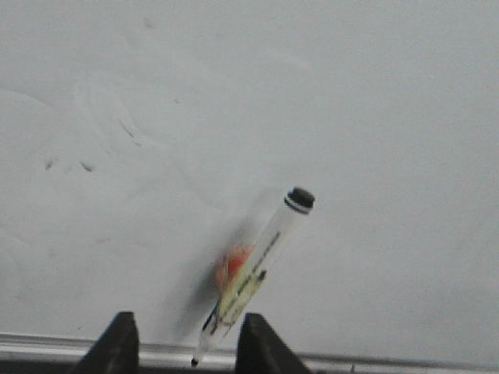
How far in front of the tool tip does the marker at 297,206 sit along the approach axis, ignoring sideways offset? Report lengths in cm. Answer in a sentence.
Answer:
The gripper's remaining advance to be level with the marker at 297,206 is 13.7 cm.
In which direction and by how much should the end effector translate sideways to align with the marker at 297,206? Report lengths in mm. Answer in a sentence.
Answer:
The side-to-side move that centers the gripper on the marker at 297,206 is 58 mm right.
